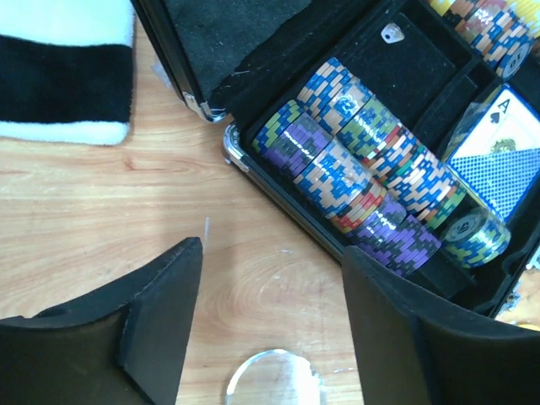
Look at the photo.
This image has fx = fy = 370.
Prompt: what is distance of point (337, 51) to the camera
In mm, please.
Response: About 235 mm from the camera.

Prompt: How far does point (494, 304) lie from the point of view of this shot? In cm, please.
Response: 23.0 cm from the camera.

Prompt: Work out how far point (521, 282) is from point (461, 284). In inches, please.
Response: Roughly 3.0 in in a straight line.

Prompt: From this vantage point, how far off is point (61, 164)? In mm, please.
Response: That's 225 mm.

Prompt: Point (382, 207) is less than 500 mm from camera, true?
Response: yep

